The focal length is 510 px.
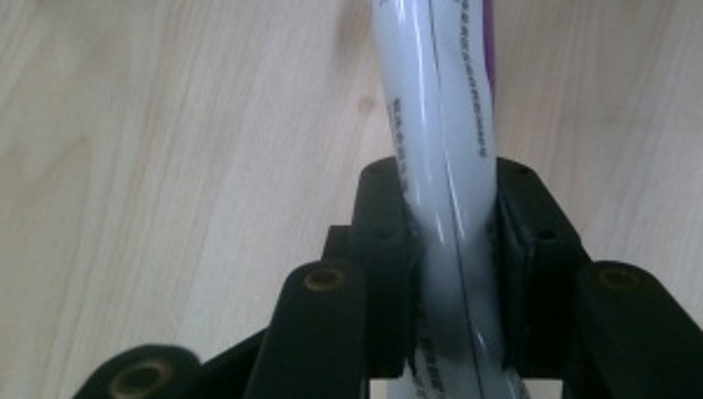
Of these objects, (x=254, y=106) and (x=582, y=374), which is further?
(x=254, y=106)

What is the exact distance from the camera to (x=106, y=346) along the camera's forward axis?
176 millimetres

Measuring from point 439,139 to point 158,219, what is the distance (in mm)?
128

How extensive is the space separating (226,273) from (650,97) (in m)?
0.156

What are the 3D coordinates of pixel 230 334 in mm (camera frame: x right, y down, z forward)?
(-39, 44, 173)

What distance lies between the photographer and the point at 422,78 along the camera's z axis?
0.070 meters

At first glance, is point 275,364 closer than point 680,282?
Yes

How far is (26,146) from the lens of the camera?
177 mm

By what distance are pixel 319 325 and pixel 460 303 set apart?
1.09 inches

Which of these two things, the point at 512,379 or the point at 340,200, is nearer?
the point at 512,379

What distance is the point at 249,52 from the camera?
0.570ft

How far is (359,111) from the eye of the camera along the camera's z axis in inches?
6.75

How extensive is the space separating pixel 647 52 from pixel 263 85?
13.3 centimetres

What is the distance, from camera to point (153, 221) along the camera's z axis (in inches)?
6.88

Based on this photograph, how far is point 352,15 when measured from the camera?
172 millimetres

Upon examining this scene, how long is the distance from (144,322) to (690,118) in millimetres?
196

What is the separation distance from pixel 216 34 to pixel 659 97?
154mm

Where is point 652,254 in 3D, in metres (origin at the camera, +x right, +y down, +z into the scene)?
(0.102, 0.019, 0.165)

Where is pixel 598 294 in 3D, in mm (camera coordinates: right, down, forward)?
(33, 13, 66)

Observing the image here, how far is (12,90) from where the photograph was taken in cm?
17.8

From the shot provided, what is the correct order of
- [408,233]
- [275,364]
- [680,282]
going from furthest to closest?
[680,282] → [408,233] → [275,364]

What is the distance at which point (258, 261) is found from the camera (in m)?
0.173

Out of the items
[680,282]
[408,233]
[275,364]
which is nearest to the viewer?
[275,364]
